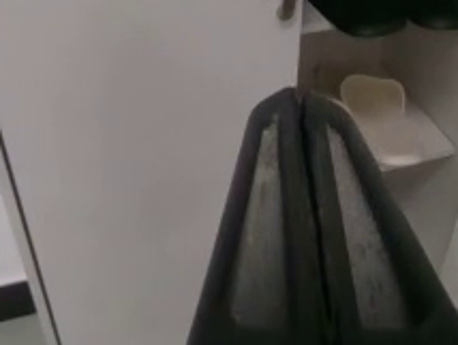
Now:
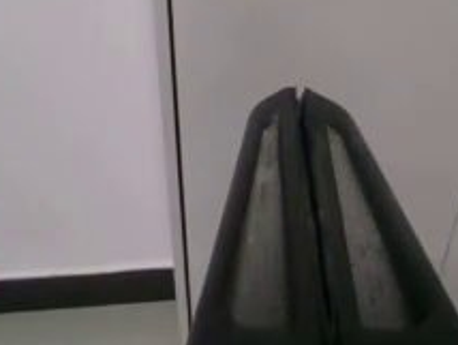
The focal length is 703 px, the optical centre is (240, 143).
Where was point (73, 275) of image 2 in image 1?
out of view
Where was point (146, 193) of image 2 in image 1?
[4, 207]
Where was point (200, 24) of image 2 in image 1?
out of view
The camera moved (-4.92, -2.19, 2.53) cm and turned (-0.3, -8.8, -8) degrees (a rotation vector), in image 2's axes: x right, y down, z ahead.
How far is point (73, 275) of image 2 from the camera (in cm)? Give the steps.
In image 1: out of view, so can't triangulate
Depth by eye ~ 102.2 cm
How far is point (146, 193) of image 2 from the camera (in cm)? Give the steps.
In image 1: (4, 207)
Lens distortion: small
Corrected for the turn = (4, 207) rotated by (0.3, 8.8, 8) degrees = (113, 176)
Disparity in x = 113 - 146 = -33 px
Pixels from centre = 113 - 240 = -127 px
Depth = (focal length * move right - pixels from centre * move ahead) / disparity = (703 * (-4.92) - (-127) * 2.53) / (-33) = (-3458.76 - (-321.31)) / (-33) = -3137.45 / (-33) = 95.1 cm
